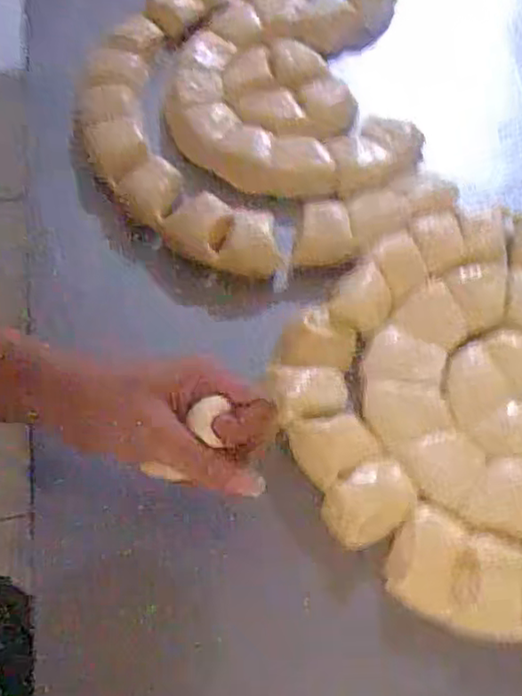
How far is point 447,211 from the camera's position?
0.473 metres

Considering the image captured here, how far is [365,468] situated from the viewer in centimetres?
39.0

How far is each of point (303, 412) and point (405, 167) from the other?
215mm

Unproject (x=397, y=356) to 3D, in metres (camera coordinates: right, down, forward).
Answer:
(0.088, 0.006, 0.427)

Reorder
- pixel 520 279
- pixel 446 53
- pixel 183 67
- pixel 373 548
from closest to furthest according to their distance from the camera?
pixel 373 548, pixel 520 279, pixel 183 67, pixel 446 53

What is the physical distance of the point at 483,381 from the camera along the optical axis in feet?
1.361

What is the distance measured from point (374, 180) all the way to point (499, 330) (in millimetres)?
149

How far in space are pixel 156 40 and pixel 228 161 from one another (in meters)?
0.137

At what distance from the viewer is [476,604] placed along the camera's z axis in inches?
13.94

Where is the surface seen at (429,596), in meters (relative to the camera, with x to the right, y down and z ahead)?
(0.094, 0.139, 0.360)

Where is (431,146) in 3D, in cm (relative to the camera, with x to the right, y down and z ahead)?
(21.4, -25.1, 84.9)

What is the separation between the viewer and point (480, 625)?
354 millimetres

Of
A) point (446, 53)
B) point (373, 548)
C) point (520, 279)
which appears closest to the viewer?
point (373, 548)

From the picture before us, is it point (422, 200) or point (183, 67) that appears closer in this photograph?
point (422, 200)

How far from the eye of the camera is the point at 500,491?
37.8 centimetres

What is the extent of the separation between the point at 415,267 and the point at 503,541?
0.188 m

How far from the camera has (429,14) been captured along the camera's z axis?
27.05 inches

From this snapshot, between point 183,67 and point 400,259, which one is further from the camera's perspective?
point 183,67

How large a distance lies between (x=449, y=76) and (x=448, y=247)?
0.390 m

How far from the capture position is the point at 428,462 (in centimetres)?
39.4

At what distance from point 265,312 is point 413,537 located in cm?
17.7

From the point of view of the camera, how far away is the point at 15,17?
23.86 inches
